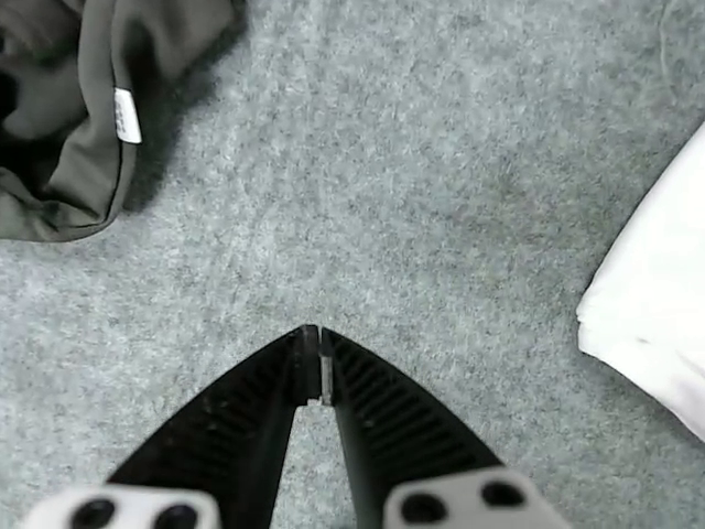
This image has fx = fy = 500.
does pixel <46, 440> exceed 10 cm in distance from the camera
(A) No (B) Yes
B
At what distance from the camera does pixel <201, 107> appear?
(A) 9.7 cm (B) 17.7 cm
B
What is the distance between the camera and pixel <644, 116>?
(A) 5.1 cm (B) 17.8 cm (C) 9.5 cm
B
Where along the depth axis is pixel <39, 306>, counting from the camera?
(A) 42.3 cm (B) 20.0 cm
B
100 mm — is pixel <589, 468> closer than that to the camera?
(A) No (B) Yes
A
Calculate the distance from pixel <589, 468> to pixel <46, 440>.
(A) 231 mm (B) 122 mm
A
